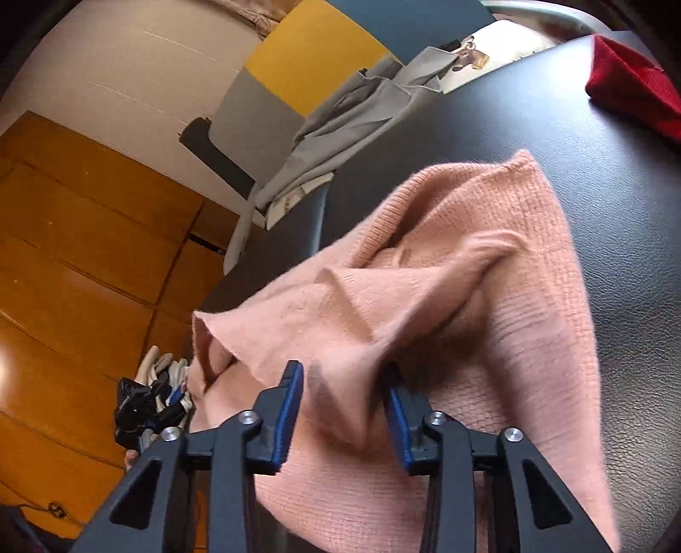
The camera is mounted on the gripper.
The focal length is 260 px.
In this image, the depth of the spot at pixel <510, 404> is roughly 0.080 m.
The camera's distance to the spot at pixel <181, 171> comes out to 1.197 m.
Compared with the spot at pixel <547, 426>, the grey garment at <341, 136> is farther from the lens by 0.534 m.
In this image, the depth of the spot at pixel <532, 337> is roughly 0.075 m.
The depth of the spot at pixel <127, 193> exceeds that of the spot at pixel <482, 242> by 0.895 m.
